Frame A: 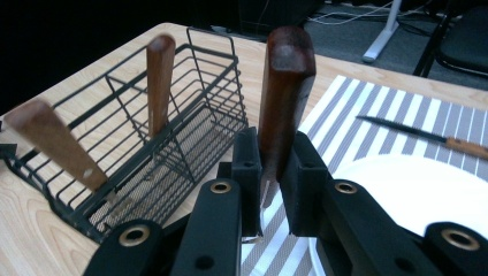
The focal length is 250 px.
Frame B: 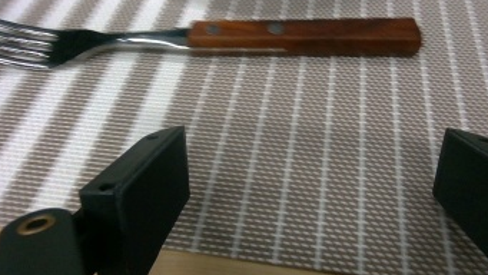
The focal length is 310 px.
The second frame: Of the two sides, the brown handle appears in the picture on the right.
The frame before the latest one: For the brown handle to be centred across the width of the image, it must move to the right.
